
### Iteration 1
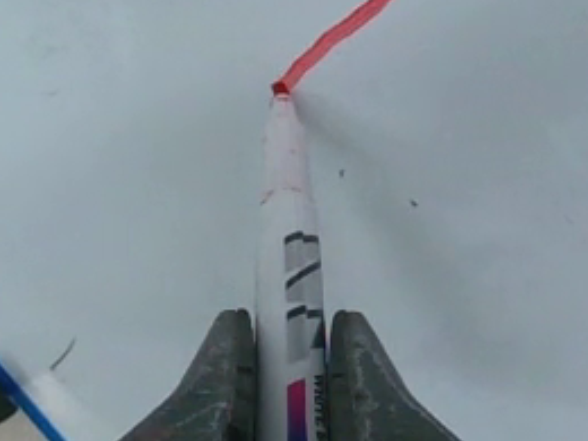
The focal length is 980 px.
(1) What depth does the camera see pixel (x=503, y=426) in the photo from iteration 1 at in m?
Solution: 0.205
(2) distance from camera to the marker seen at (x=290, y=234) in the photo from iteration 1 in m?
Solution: 0.146

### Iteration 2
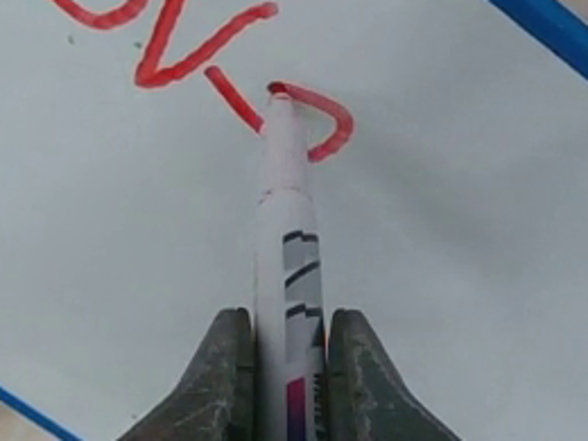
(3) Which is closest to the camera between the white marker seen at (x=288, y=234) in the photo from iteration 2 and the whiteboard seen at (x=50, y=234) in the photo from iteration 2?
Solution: white marker
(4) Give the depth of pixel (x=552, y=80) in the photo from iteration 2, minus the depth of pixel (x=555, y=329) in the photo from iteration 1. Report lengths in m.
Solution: -0.028

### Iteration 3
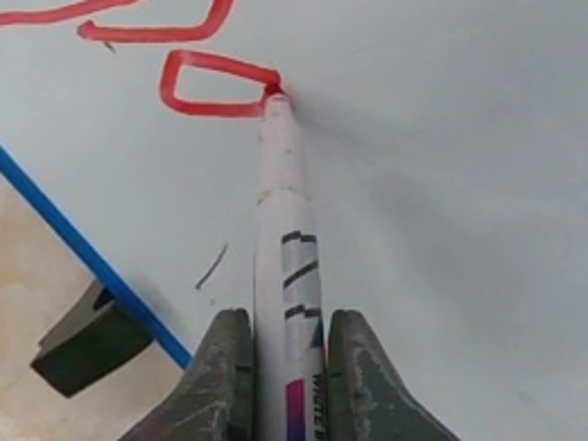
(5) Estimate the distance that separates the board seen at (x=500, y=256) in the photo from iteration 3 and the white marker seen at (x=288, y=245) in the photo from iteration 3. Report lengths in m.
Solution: 0.052
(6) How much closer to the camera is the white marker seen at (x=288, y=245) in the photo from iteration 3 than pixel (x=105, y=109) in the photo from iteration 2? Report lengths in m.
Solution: 0.058
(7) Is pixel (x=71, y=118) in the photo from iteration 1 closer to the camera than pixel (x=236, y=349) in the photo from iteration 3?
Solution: no
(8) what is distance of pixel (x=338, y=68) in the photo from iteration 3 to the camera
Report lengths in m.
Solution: 0.173
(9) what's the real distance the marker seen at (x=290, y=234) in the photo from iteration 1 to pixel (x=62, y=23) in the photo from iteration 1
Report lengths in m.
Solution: 0.088
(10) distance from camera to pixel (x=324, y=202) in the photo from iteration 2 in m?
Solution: 0.198
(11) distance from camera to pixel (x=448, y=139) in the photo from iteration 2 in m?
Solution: 0.175
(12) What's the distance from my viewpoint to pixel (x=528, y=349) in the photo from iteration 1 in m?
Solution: 0.192
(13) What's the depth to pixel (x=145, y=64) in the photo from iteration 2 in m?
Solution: 0.190
